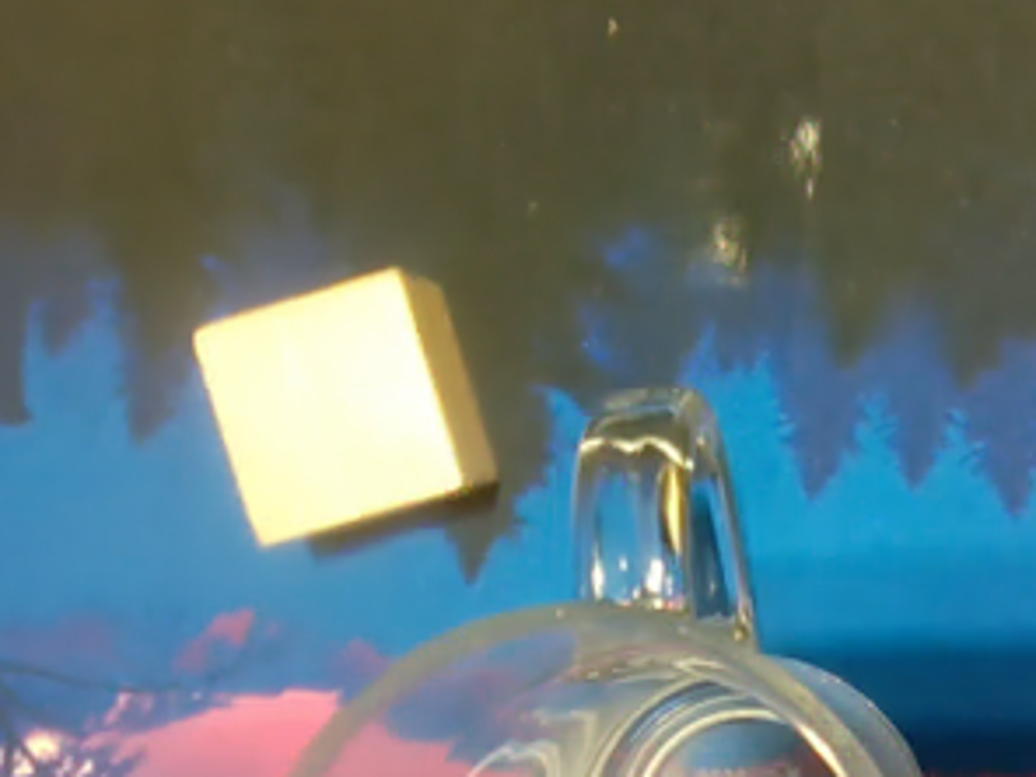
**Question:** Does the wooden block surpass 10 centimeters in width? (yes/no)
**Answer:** no

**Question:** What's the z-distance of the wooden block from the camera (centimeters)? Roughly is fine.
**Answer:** Around 35 centimeters.

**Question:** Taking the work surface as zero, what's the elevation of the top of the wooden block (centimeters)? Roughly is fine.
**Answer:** Its top is 5 centimeters up.

